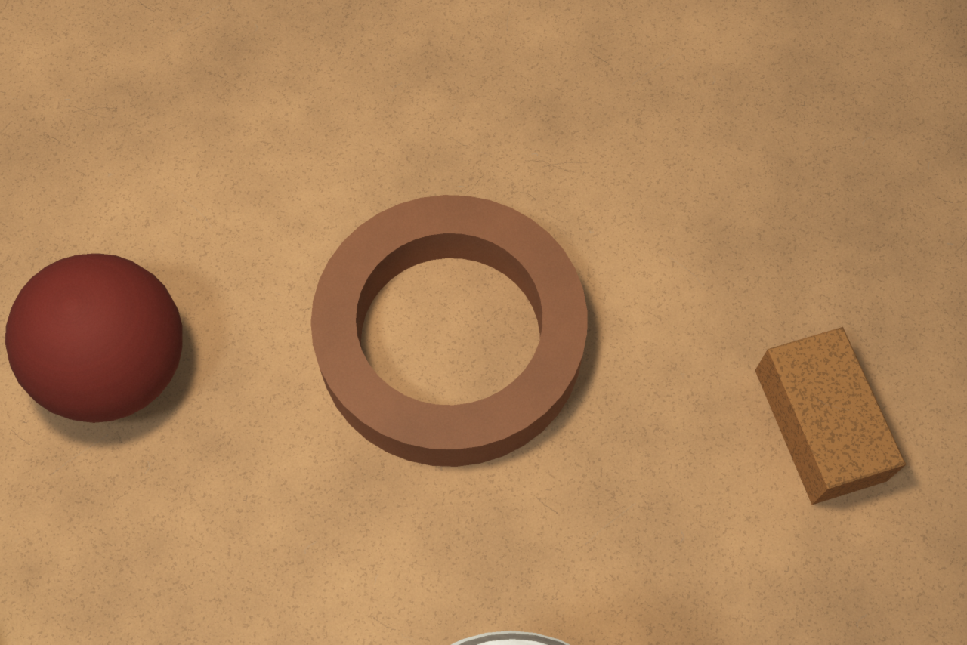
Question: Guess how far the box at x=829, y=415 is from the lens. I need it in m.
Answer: around 0.479 meters

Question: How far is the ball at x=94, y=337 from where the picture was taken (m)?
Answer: around 0.450 meters

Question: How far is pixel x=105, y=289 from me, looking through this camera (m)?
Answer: around 0.457 meters

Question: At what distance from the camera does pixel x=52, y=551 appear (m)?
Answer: around 0.483 meters

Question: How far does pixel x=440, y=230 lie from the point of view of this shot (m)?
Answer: around 0.512 meters

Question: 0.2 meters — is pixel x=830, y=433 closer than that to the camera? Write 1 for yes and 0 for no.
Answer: 0

